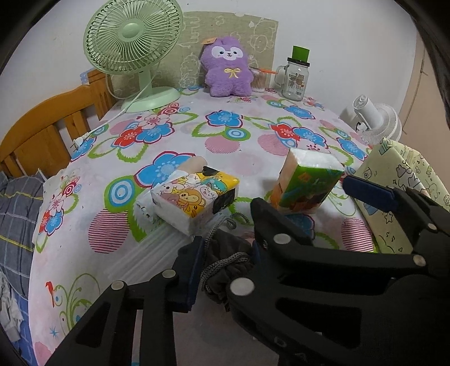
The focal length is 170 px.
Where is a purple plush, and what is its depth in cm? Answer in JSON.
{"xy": [224, 58], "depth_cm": 36.7}
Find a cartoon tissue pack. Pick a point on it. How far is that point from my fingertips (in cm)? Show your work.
Where the fingertips would meet: at (226, 241), depth ≈ 13.1 cm
Cartoon tissue pack: at (188, 201), depth ≈ 13.7 cm
Forward = object depth - fingertip depth = 13.7 - 13.1 = 0.6 cm
Right of the fingertips ≈ -3.1 cm
Down from the fingertips ≈ -3.1 cm
Distance = √(forward² + right² + down²) = √(0.6² + (-3.1)² + (-3.1)²) = 4.4 cm
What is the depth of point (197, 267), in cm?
8.6
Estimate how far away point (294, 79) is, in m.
0.414
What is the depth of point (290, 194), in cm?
15.4
